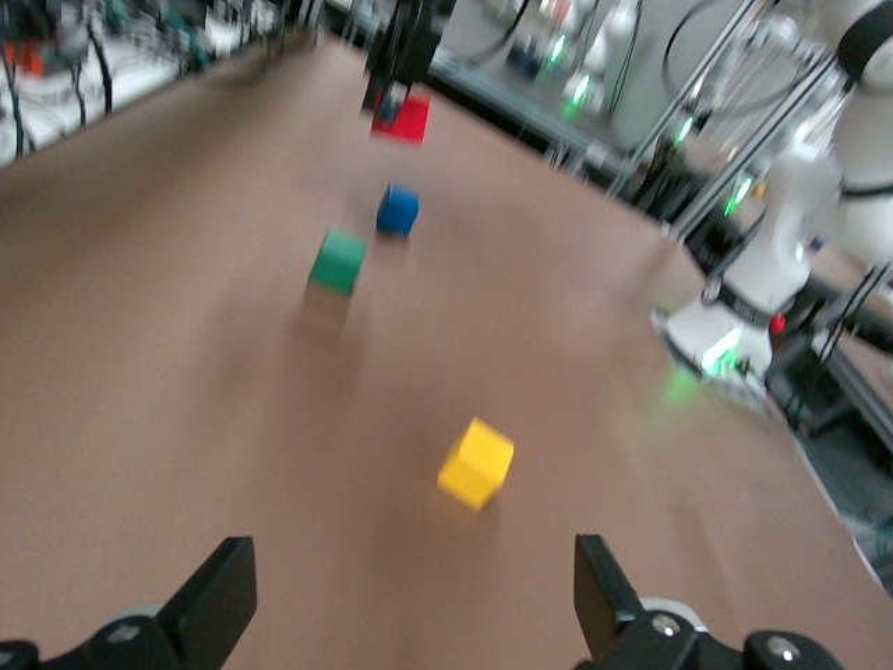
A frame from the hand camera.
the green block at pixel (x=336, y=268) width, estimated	49 mm
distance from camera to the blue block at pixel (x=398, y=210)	791 mm
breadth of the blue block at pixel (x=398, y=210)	53 mm
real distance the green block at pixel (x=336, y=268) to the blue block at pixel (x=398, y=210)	200 mm
